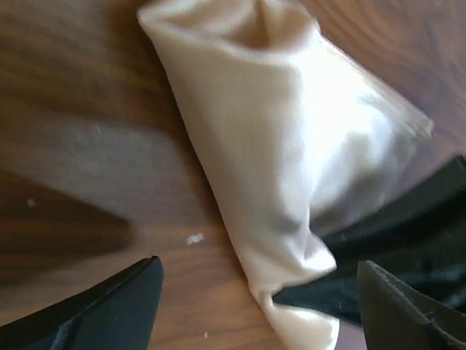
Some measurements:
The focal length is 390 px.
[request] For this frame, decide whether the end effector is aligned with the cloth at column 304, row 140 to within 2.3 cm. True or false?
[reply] False.
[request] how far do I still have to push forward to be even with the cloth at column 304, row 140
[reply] About 2.3 cm, forward only.
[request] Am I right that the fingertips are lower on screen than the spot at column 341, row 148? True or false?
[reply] True.
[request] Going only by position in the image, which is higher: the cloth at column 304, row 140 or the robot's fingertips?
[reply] In the image, the cloth at column 304, row 140 appears higher than the robot's fingertips.
